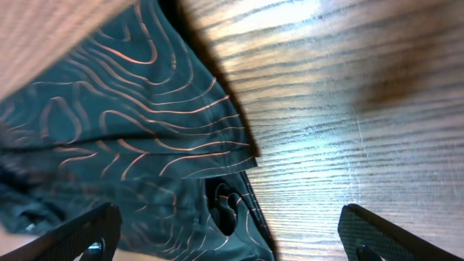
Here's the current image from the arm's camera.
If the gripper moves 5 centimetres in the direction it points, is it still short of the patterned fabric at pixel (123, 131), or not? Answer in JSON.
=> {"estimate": true}
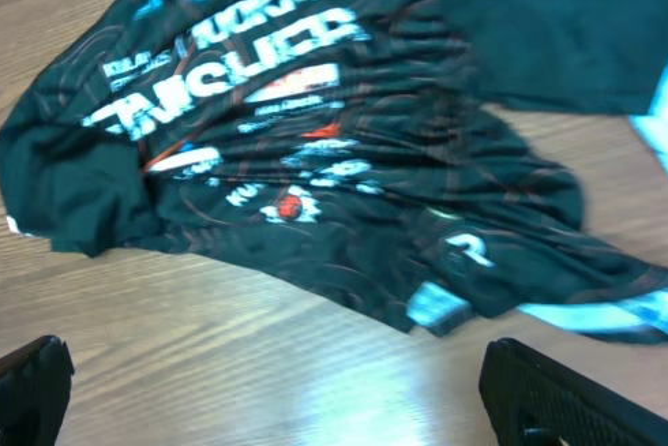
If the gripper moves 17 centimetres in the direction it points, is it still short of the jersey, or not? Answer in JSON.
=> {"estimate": true}
